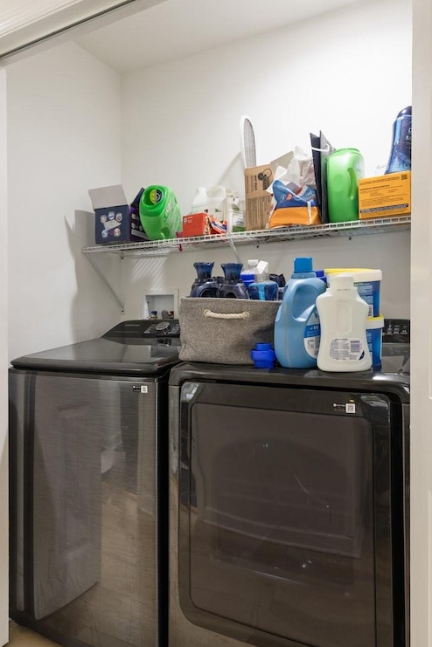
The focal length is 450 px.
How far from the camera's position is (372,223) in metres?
1.70

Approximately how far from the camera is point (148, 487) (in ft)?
4.69

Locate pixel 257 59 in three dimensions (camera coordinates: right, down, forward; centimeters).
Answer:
(21, -133, 224)

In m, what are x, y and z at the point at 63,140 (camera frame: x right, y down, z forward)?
(-0.75, -0.91, 2.18)

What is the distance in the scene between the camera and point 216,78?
2.34 meters

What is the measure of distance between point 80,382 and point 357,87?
1755 mm

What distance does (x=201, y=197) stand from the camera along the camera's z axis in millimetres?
2188

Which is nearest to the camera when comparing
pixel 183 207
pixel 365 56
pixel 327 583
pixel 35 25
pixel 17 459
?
pixel 327 583

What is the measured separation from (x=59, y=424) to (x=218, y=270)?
3.77 ft

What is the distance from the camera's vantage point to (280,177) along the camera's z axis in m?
1.86

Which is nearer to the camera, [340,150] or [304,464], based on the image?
[304,464]

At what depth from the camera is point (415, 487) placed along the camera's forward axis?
917mm

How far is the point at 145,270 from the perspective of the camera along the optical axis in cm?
252

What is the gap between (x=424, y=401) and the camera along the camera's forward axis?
0.85 m

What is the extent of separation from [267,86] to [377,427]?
5.95 ft

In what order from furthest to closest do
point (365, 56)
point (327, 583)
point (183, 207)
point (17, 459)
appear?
point (183, 207) → point (365, 56) → point (17, 459) → point (327, 583)

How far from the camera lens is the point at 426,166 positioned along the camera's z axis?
0.83 metres

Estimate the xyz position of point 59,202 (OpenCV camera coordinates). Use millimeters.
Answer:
(-763, -594, 2163)

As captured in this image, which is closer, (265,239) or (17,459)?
(17,459)

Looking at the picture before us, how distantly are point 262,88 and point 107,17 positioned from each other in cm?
103

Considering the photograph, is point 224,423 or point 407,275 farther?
point 407,275

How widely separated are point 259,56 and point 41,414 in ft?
6.49

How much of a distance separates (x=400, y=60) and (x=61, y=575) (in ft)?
8.05
